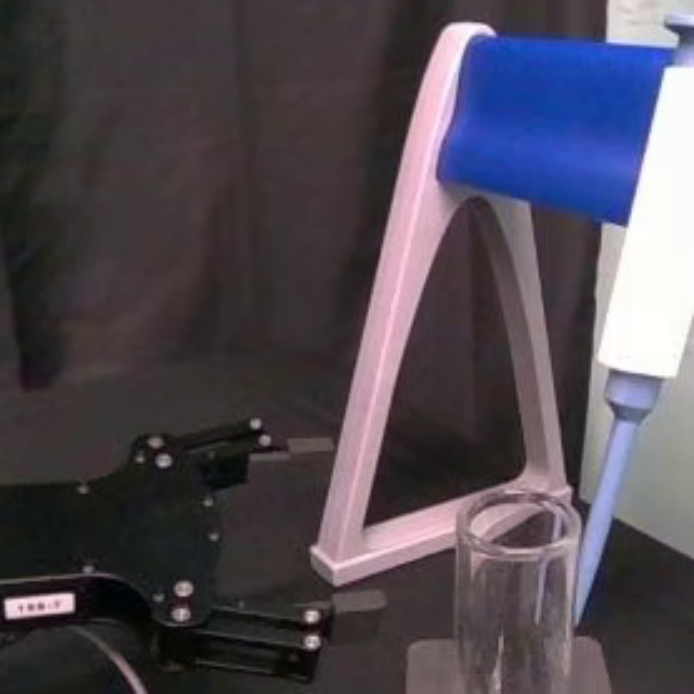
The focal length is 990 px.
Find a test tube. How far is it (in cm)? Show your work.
Location: (517, 534)
Edge pixels: (459, 680), (567, 680)
Apparent span = 567 - 459 = 108 px
Real span ~ 1.5 cm
Depth = focal length * real span / apparent span = 990 * 1.5 / 108 = 13.8 cm
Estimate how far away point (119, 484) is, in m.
0.35
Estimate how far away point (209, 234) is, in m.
0.78
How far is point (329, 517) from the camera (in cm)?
52.4
